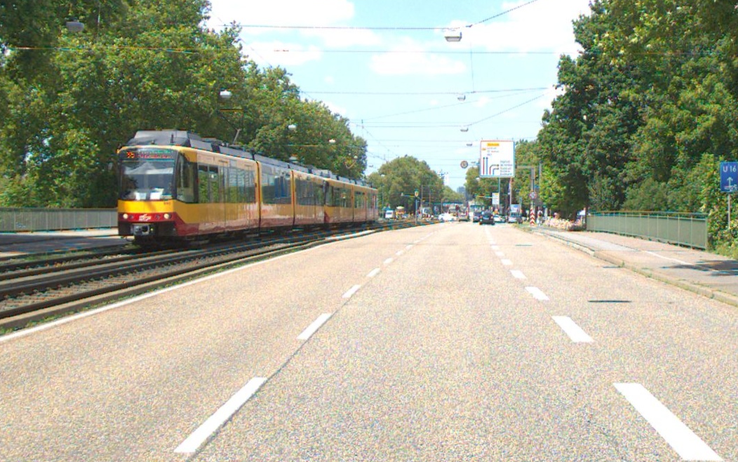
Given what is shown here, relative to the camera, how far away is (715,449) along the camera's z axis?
7.09 m

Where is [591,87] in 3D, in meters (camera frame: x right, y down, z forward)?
(14.81, -9.12, 74.29)

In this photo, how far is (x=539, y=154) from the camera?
78777 millimetres

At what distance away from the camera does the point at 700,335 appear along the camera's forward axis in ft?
43.8

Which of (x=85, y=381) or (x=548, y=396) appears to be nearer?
(x=548, y=396)

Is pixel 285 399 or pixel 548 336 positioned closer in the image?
pixel 285 399

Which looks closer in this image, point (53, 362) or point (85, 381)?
point (85, 381)

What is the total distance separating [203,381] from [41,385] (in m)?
1.31

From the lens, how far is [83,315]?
50.2ft

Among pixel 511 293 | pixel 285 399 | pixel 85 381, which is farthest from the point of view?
pixel 511 293

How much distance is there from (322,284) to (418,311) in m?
5.71

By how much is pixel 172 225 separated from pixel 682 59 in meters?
39.4

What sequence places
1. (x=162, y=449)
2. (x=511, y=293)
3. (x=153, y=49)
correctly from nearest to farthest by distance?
(x=162, y=449) → (x=511, y=293) → (x=153, y=49)

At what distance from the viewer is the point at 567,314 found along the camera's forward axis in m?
15.9

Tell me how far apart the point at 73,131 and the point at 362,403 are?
67353mm

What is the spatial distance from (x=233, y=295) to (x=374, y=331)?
5.61 metres

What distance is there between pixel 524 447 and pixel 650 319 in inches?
348

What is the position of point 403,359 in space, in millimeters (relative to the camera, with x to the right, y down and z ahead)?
(341, 1201, 11148)

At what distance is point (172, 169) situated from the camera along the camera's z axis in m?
39.2

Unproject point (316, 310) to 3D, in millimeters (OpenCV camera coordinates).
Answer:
(-739, 1084, 16331)

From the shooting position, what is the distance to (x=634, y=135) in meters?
73.6

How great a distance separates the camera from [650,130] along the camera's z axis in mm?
65237

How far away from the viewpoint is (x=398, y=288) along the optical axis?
2110 cm
